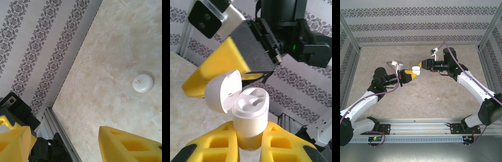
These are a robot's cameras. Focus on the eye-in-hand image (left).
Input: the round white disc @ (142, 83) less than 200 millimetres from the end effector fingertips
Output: no
